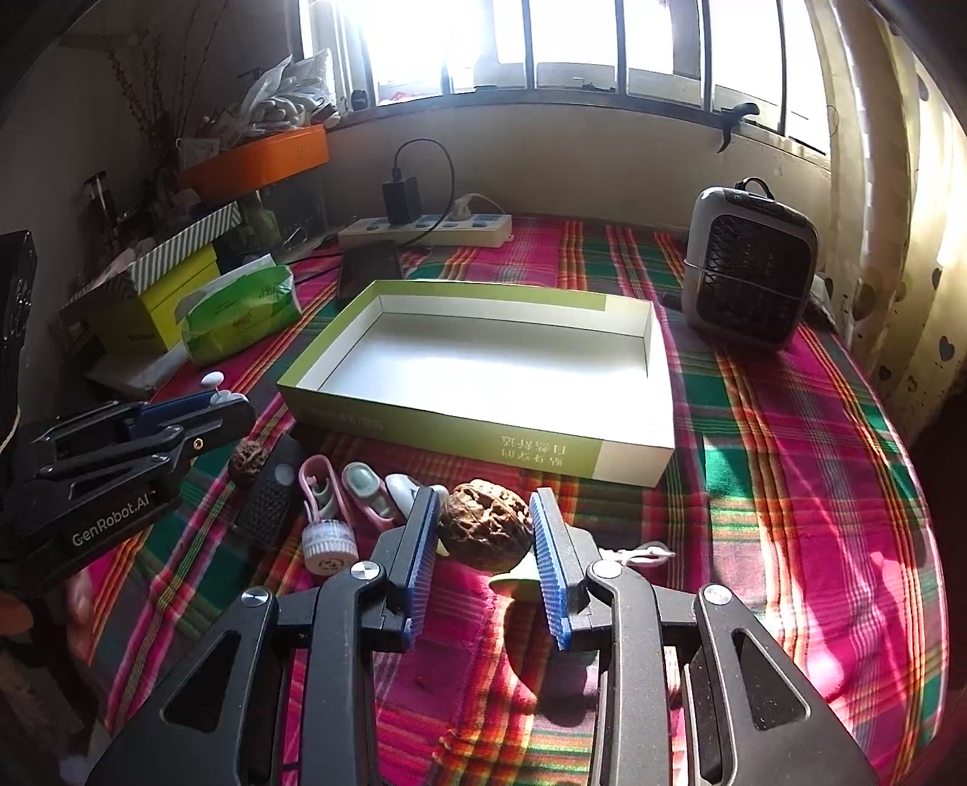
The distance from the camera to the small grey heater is 21.8 cm.
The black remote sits 16.2 cm from the camera.
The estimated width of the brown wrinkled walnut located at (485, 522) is 2.8 cm.
